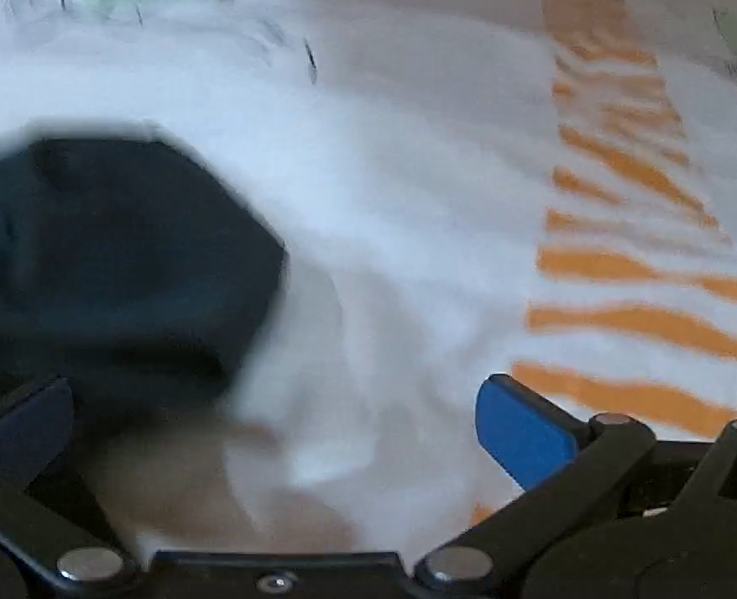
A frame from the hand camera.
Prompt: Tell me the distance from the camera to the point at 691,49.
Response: 49.3 cm

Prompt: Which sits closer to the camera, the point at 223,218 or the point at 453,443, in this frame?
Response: the point at 453,443

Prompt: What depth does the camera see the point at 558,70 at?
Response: 43.1 cm

